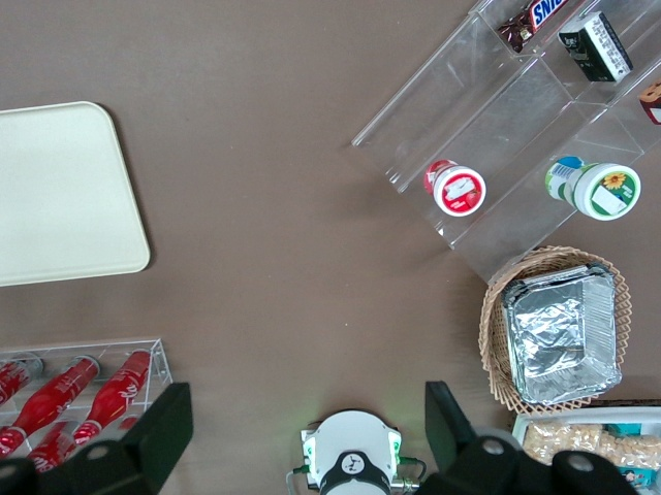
The distance between the lens and point <259, 45> is 54 cm.
As far as I can tell, point <549, 250> is 60 cm from the camera.
The camera is separated from point <423, 264> by 65 cm.
Point <506, 224> appears at a camera distance of 57 cm.
